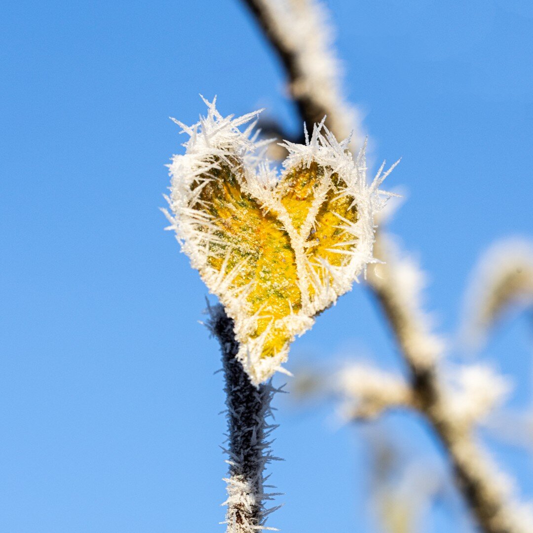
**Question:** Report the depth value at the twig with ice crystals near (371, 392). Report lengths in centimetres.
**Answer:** 14.2 cm

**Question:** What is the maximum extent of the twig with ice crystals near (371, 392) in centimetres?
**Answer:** 1.4 cm

